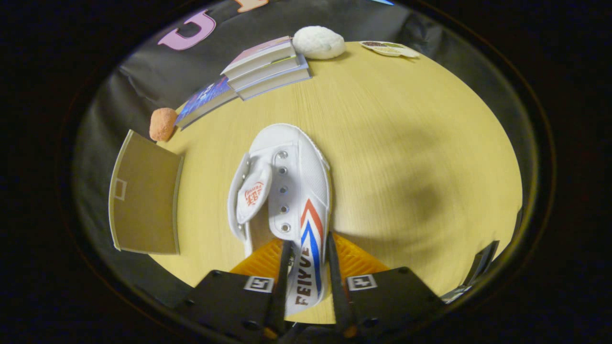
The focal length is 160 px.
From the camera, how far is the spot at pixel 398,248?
13.1 centimetres
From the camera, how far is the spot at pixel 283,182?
14.8 centimetres
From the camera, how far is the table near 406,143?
16.1 centimetres
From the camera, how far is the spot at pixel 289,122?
22.5 centimetres
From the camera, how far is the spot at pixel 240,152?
23.6 centimetres
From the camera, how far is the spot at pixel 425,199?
13.5 centimetres
